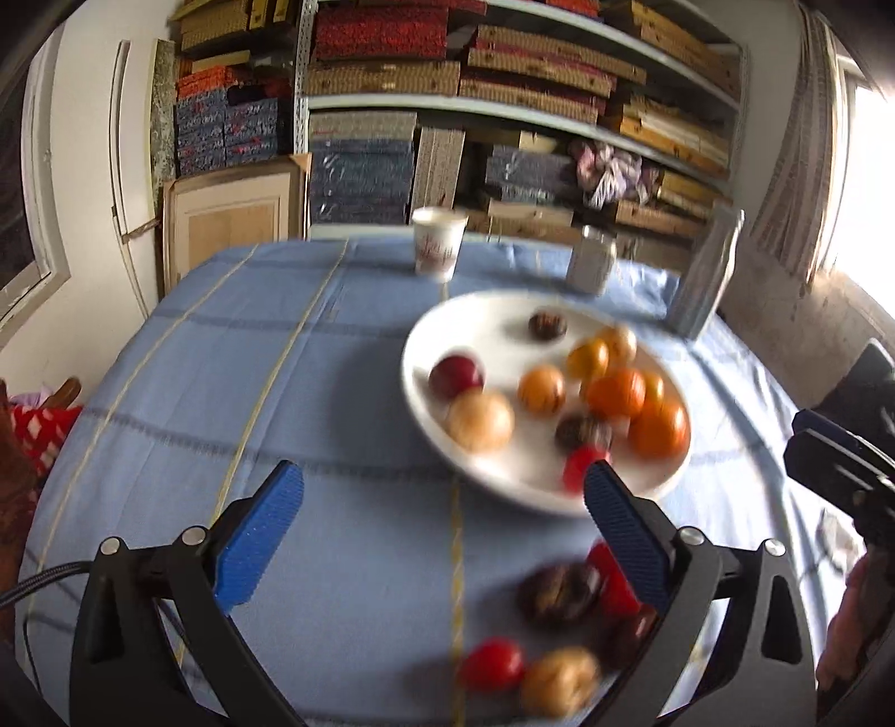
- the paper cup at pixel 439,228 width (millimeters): 60
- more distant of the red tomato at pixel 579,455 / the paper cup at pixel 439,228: paper cup
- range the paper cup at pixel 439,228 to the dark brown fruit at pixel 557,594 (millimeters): 394
